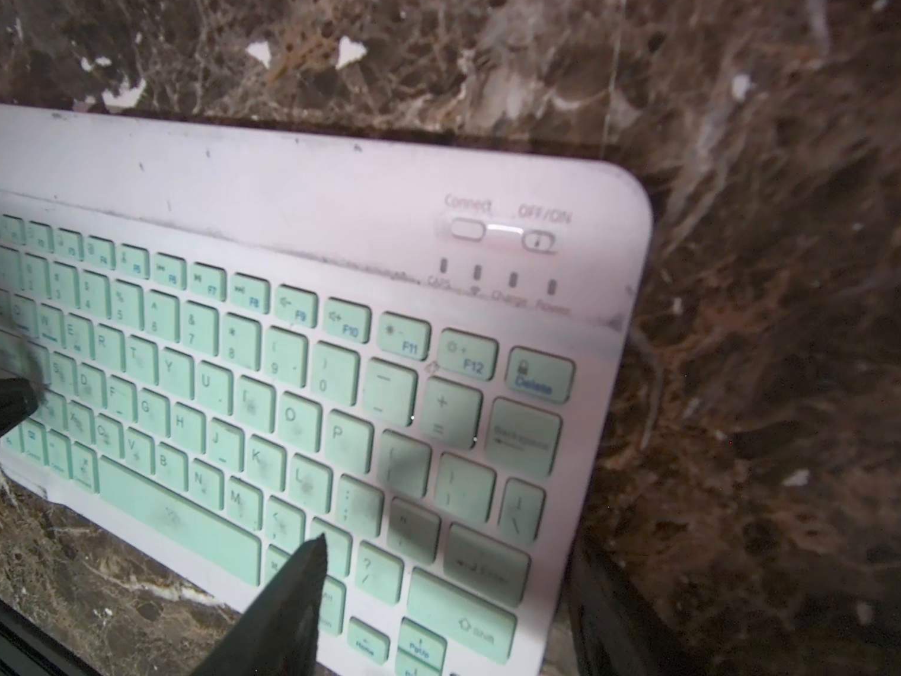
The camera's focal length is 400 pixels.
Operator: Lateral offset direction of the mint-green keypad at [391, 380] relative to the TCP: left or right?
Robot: left
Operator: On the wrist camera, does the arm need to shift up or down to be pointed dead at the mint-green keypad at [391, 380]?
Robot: up
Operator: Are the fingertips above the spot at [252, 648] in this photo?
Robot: yes
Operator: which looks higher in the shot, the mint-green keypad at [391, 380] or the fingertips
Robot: the mint-green keypad at [391, 380]
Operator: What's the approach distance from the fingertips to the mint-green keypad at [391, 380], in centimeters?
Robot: 1.8 cm
